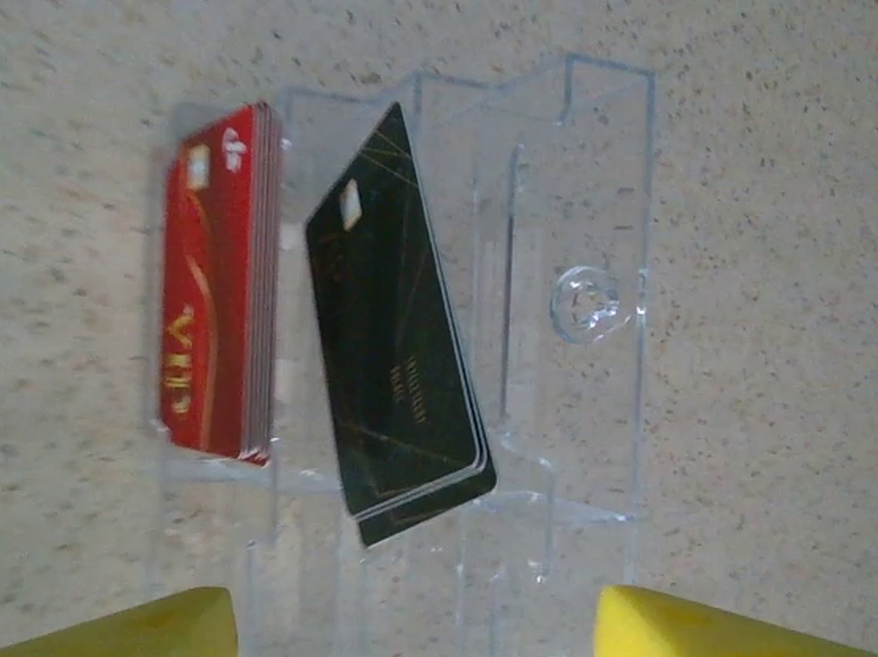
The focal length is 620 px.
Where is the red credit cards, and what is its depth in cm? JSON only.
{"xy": [221, 340], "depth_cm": 15.6}
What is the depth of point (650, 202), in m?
0.26
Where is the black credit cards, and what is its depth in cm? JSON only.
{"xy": [400, 383], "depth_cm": 13.6}
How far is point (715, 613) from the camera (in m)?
0.08
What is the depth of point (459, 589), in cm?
23.4
